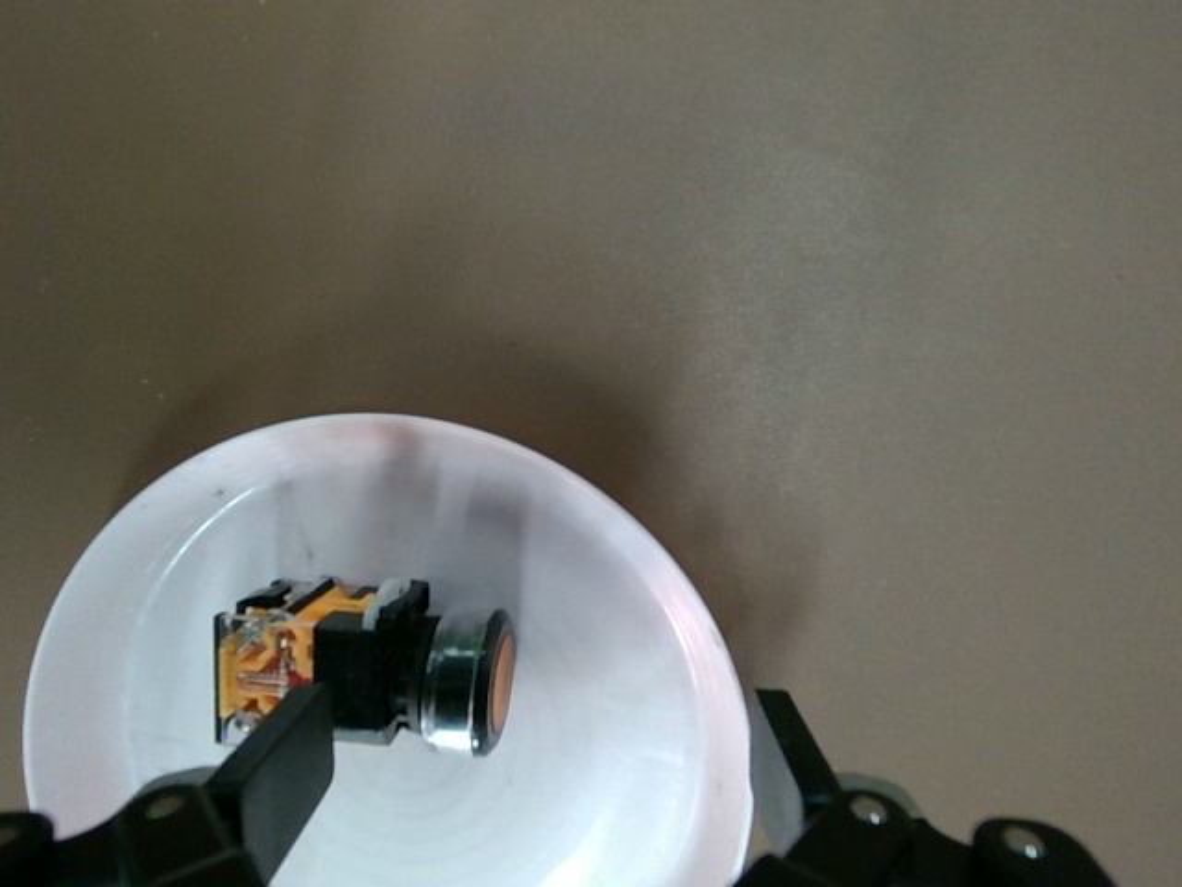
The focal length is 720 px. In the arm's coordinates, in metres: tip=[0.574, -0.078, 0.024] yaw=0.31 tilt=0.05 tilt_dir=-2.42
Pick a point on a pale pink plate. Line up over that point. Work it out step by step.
Pale pink plate: at (610, 536)
Going straight down, the gripper lands at: (557, 662)
Offset right in the image ~ 0.014 m
Offset up in the image ~ 0.034 m
Image right, in the arm's axes = (cos(yaw), sin(yaw)) = (cos(0.31), sin(0.31)) = (0.952, 0.305)
Image up, in the arm's axes = (-sin(yaw), cos(yaw)) = (-0.305, 0.952)
Move = offset right * image right + offset up * image up = 0.014 * (0.952, 0.305) + 0.034 * (-0.305, 0.952) = (0.003, 0.037) m
New position = tip + move = (0.574, -0.078) + (0.003, 0.037) = (0.577, -0.041) m
Length of the move = sqrt(0.003**2 + 0.037**2) = 0.037 m
Already lined up (within 0.02 m)? 0.037 >= 0.02, so no
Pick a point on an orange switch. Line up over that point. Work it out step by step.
Orange switch: at (361, 666)
Going straight down, the gripper lands at: (557, 662)
Offset right in the image ~ -0.041 m
Offset up in the image ~ 0.012 m
Image right, in the arm's axes = (cos(yaw), sin(yaw)) = (cos(0.31), sin(0.31)) = (0.952, 0.305)
Image up, in the arm's axes = (-sin(yaw), cos(yaw)) = (-0.305, 0.952)
Move = offset right * image right + offset up * image up = -0.041 * (0.952, 0.305) + 0.012 * (-0.305, 0.952) = (-0.043, -0.001) m
New position = tip + move = (0.574, -0.078) + (-0.043, -0.001) = (0.531, -0.079) m
Length of the move = sqrt((-0.043)**2 + (-0.001)**2) = 0.043 m
Already lined up (within 0.02 m)? 0.043 >= 0.02, so no
